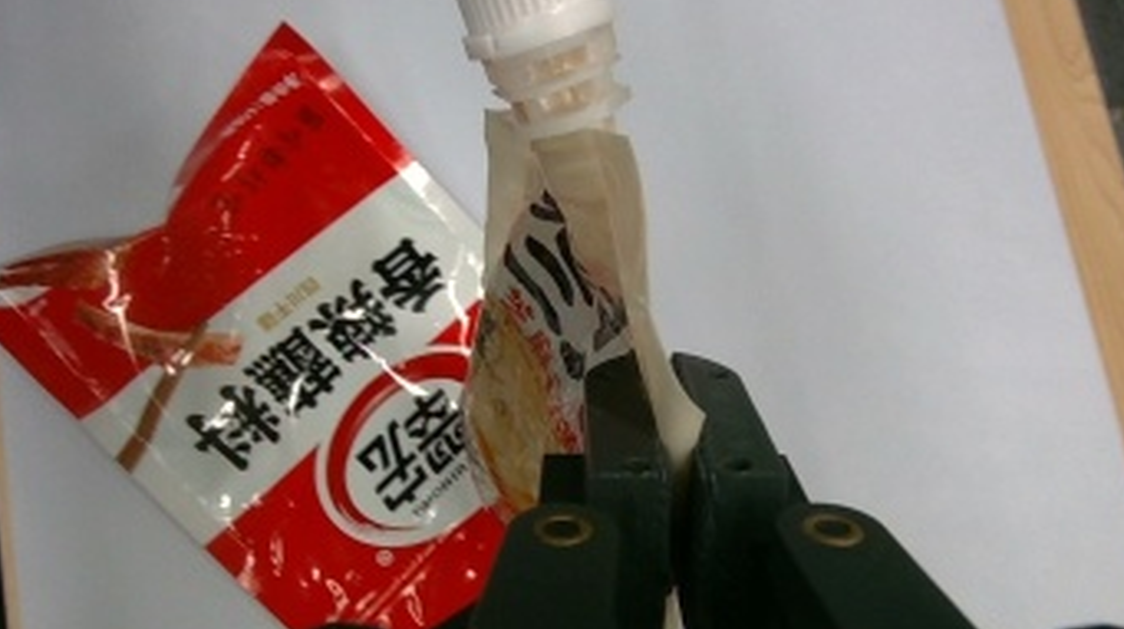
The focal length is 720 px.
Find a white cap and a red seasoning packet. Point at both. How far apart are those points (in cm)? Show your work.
White cap: pixel (535, 14), depth ≈ 7.6 cm
Red seasoning packet: pixel (258, 383), depth ≈ 25.9 cm
Difference across the image ≈ 12.4 cm
Depth difference = 25.9 - 7.6 = 18.3 cm
Distance = √(difference across the image² + depth difference²) = √(12.4² + 18.3²) = 22.1 cm
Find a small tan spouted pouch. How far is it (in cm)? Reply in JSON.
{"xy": [548, 327], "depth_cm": 11.7}
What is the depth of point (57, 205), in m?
0.256
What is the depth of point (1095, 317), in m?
0.415
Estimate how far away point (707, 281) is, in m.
0.326
